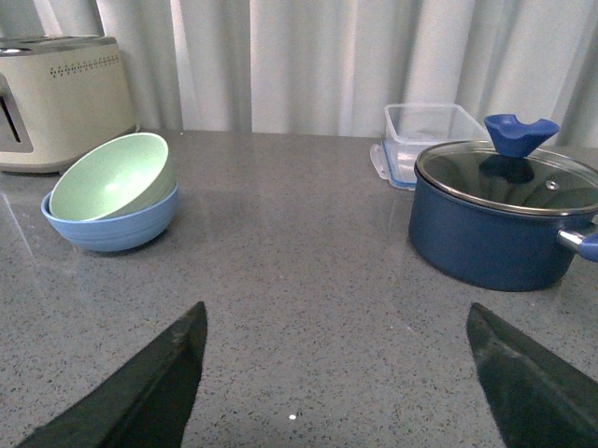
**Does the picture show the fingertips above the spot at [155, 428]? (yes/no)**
Yes

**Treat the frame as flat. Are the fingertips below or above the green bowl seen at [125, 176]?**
Below

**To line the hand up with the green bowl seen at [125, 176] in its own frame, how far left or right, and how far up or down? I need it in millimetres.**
217 mm to the left, then 98 mm down

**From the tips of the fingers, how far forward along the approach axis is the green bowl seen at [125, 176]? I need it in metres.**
0.337 m

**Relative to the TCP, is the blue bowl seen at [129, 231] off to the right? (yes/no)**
No

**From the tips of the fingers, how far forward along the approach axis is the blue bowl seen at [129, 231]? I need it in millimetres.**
234 mm

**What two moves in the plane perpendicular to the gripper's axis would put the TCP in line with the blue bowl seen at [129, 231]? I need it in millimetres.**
174 mm to the left, then 112 mm down

